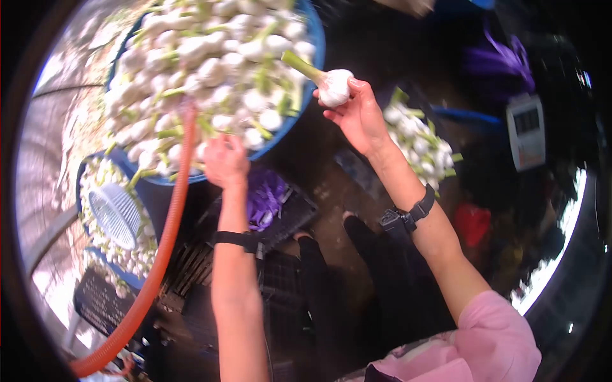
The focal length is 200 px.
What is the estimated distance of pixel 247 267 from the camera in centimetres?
26.6

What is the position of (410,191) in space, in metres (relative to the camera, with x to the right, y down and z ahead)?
(0.152, -0.007, 0.282)

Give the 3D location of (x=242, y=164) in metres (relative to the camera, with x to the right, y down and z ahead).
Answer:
(-0.138, -0.060, 0.353)

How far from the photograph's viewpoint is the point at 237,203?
330mm

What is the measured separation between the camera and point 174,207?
1.018ft

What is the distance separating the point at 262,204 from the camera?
0.850 m

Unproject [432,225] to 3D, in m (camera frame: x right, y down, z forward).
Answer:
(0.192, 0.049, 0.273)

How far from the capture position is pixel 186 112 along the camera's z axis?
1.149 ft

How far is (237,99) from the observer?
375 mm

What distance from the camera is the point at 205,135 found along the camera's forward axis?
39.1 centimetres

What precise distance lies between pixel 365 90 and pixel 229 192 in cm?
28.6

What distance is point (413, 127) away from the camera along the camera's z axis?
1.757ft

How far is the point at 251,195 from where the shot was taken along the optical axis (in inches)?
33.15

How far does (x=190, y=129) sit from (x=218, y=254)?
0.294m

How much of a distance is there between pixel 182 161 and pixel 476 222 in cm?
154.3
